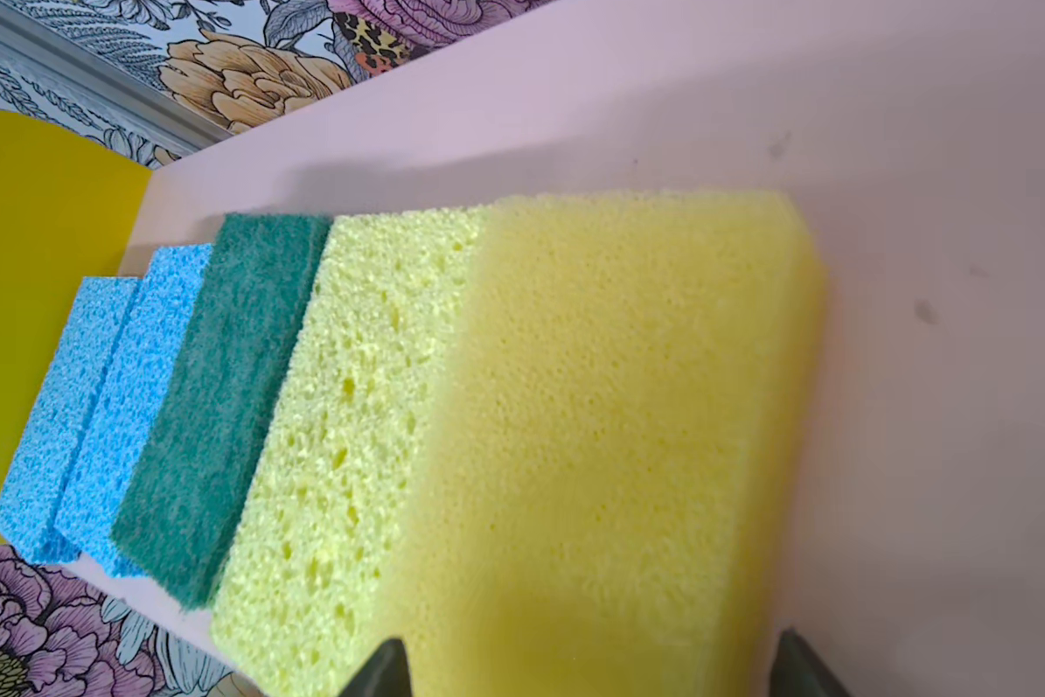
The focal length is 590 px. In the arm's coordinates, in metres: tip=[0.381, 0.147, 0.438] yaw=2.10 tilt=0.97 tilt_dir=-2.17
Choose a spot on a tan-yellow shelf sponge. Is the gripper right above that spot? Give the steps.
Tan-yellow shelf sponge: at (612, 412)
Where the gripper would land: (585, 668)
Error right in the image ≈ 0.007 m
Error up in the image ≈ 0.039 m
Image right, in the arm's axes = (cos(yaw), sin(yaw)) = (cos(2.10), sin(2.10)) = (-0.505, 0.863)
Image up, in the arm's axes = (-sin(yaw), cos(yaw)) = (-0.863, -0.505)
Move = error right × image right + error up × image up = 0.007 × (-0.505, 0.863) + 0.039 × (-0.863, -0.505) = (-0.037, -0.014) m
Target = tip + move = (0.381, 0.147) + (-0.037, -0.014) = (0.344, 0.133) m
Length of the move = √((-0.037)² + (-0.014)²) = 0.040 m
Lined up (within 0.02 m)? 0.040 ≥ 0.02, so no
